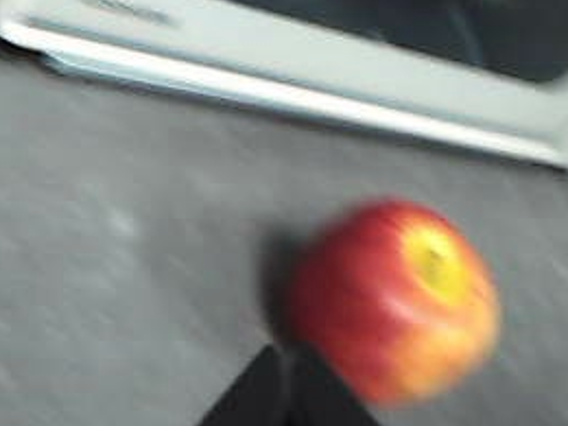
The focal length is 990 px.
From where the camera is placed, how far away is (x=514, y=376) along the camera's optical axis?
1.500ft

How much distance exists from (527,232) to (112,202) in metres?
0.241

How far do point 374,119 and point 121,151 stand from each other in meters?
0.124

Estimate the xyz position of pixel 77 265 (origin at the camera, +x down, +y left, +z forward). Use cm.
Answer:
(1.9, 7.4, 36.0)

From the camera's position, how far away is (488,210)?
518 millimetres

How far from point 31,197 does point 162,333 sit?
0.069m

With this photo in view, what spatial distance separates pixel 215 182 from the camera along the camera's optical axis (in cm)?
42.1

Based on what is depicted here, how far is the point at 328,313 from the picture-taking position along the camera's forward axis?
14.37 inches

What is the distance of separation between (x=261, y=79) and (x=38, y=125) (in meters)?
0.095

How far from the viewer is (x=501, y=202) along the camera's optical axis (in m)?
0.530

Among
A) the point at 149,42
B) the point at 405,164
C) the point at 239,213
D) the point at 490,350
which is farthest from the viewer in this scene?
the point at 405,164

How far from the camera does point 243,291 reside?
39.6 centimetres

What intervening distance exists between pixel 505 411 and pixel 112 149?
204 mm

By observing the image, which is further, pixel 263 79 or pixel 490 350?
pixel 490 350

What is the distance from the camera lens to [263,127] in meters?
0.459

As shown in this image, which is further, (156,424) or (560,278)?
(560,278)

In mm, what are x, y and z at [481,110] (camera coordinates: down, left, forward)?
(-50, -96, 476)

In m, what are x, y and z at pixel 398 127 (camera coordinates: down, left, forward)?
(-0.041, -0.055, 0.471)

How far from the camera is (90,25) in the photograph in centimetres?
36.8

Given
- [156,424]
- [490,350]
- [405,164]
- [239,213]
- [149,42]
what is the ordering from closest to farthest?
1. [156,424]
2. [149,42]
3. [239,213]
4. [490,350]
5. [405,164]

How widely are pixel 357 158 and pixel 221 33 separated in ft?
0.399

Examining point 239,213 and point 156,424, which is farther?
point 239,213

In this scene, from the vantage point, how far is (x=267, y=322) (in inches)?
15.54
